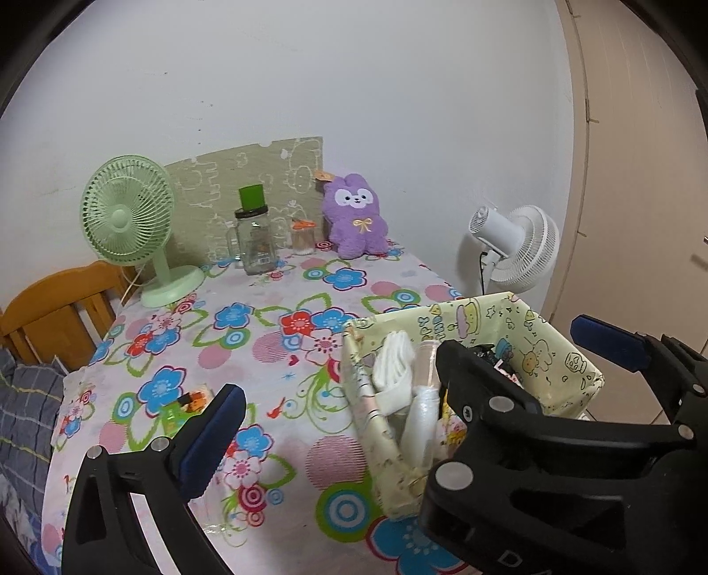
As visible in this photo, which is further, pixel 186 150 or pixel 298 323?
pixel 186 150

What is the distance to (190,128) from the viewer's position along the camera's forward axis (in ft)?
1.462

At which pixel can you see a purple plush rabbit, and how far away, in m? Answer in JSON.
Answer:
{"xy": [354, 220], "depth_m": 0.575}

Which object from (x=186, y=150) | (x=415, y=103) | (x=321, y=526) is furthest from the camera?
(x=415, y=103)

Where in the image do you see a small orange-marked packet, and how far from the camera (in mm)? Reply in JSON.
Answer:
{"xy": [190, 403], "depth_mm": 241}

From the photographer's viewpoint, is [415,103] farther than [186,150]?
Yes

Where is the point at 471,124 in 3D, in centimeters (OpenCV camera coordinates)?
(35.1, -56.5, 63.7)

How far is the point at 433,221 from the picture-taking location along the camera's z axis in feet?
2.558

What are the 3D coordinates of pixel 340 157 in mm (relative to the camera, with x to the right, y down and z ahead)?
(-40, -380, 607)

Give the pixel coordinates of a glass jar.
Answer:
(254, 239)

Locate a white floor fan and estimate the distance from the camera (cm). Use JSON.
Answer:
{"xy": [513, 247], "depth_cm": 67.4}

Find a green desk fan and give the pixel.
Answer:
[128,220]

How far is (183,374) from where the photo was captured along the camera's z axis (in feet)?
1.012

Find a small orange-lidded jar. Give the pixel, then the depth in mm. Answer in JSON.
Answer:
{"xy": [303, 236], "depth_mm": 605}

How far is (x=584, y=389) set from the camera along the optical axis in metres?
0.169

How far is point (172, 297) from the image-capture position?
18.71 inches

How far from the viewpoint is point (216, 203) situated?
22.38 inches

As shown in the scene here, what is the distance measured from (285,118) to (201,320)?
492 mm

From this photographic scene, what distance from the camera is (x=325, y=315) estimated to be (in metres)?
0.417

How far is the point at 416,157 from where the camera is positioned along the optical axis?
659 mm

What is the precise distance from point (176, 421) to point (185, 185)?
22.01 inches

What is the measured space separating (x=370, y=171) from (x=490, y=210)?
0.342 metres

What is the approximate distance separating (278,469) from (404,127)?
0.771m
